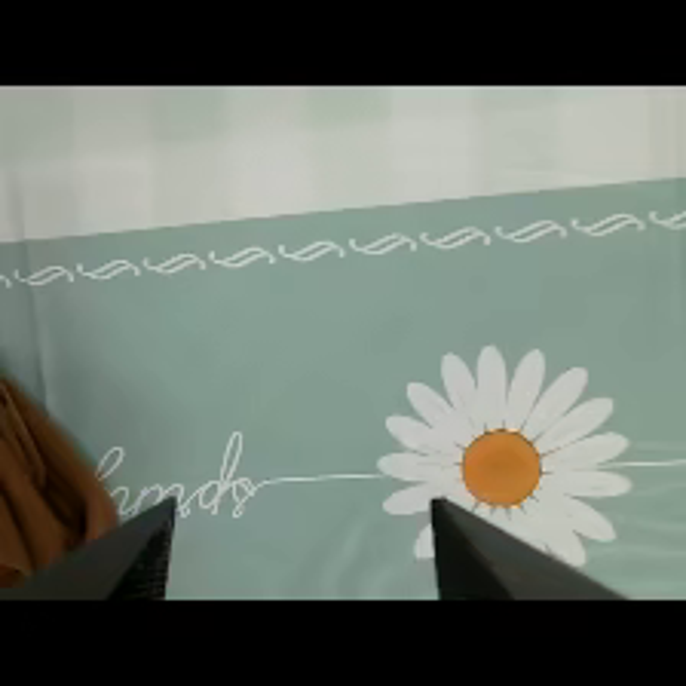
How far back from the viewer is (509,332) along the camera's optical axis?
348 millimetres

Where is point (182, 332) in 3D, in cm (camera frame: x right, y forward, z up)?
(-6.1, 36.8, 2.6)

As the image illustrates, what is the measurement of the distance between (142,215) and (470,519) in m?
0.256

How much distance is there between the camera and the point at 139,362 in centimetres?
37.2

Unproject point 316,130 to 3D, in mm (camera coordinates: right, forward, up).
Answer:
(10, 350, 125)

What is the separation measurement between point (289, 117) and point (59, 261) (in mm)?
142

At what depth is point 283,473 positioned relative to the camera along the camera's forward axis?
1.195ft

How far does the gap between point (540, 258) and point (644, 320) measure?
59 millimetres

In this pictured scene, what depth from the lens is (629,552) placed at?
34.9cm

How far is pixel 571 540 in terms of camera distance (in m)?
0.350

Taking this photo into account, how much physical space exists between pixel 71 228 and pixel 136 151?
0.052 meters

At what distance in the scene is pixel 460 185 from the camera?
0.346 metres

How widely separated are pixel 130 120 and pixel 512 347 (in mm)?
226

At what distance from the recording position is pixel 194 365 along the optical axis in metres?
0.368

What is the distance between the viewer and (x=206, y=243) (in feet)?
1.183

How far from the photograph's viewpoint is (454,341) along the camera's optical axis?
1.150ft

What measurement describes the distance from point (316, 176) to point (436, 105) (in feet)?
0.219

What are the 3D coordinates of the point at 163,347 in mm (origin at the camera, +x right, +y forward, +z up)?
(-71, 370, 18)
